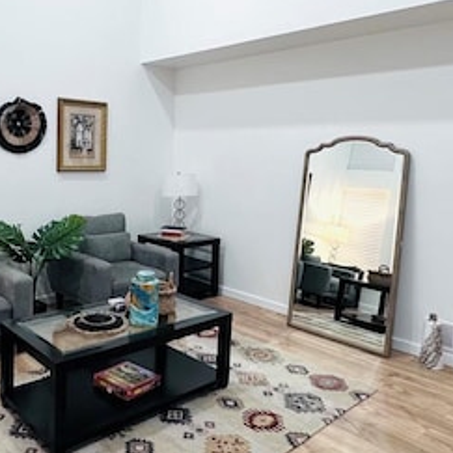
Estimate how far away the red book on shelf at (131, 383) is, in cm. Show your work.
Edges: (101, 391), (152, 371)
True span ≈ 29.7 cm
Apparent span = √((152 − 101)² + (391 − 371)²) = 55 px
Focal length ≈ 510 px
Distance from the camera = focal length × true span ÷ apparent span = 510 × 29.7 ÷ 55 = 275.4 cm
